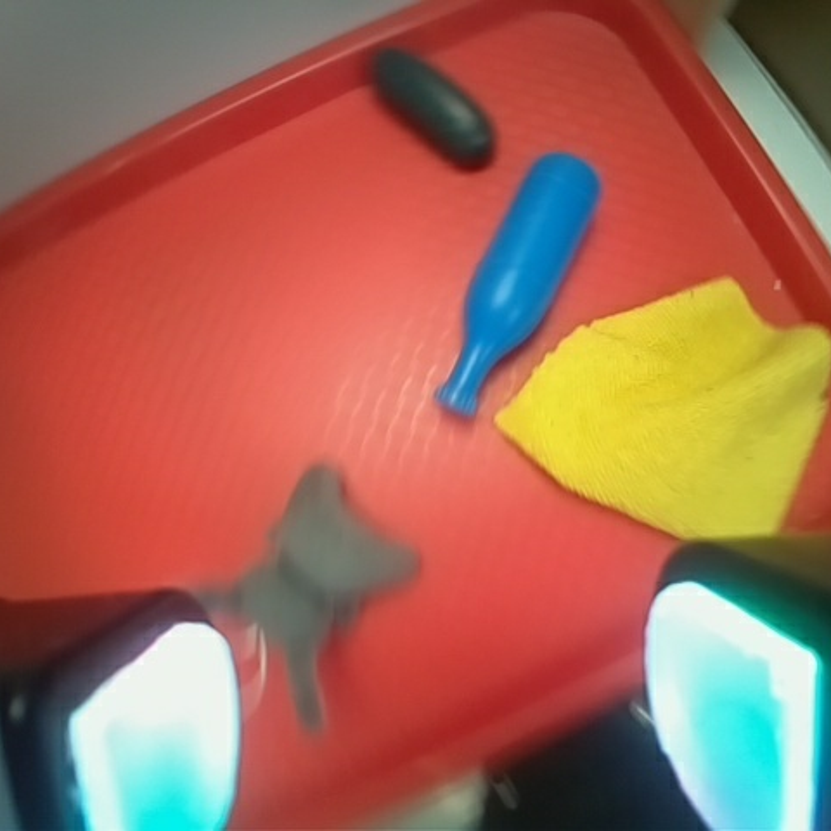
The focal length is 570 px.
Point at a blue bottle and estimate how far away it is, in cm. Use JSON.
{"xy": [521, 276], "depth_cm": 22.8}
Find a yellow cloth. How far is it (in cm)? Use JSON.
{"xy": [684, 426], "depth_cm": 20.7}
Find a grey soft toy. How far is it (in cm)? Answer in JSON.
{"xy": [319, 572], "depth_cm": 21.4}
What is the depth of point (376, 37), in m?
0.255
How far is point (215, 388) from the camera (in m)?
0.246
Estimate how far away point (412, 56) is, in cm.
25.2
